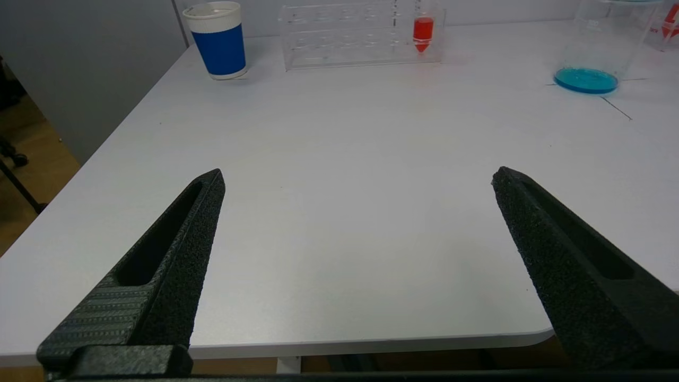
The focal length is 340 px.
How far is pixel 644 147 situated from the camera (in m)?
0.330

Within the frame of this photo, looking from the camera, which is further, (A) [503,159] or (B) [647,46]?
(B) [647,46]

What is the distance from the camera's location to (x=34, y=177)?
1.713 metres

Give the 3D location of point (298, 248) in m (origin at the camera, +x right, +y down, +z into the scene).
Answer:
(-0.029, 0.046, 0.265)

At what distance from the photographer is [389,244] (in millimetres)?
262

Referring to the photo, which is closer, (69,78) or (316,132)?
(316,132)

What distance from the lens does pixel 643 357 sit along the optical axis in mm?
61

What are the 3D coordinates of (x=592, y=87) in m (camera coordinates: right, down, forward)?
(0.311, -0.122, 0.410)

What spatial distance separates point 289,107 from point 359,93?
3.76 inches

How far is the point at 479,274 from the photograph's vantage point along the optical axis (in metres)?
0.238

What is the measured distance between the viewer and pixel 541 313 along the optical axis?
0.212m

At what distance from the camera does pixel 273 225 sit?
11.22 inches

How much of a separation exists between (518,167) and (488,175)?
0.032m

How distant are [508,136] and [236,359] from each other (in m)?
0.328

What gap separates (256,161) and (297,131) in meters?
0.067

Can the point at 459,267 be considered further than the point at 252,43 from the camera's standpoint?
No

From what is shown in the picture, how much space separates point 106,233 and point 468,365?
0.984 feet

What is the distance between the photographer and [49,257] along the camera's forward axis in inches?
10.78

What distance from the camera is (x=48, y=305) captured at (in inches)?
9.48

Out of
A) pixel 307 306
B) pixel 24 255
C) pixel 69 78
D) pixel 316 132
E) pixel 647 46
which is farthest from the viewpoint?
pixel 69 78

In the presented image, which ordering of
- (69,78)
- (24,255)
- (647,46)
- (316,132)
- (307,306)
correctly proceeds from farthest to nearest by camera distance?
1. (69,78)
2. (647,46)
3. (316,132)
4. (24,255)
5. (307,306)

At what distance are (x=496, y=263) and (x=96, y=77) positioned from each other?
0.926 meters

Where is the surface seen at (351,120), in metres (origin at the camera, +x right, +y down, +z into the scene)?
(0.018, -0.079, 0.400)
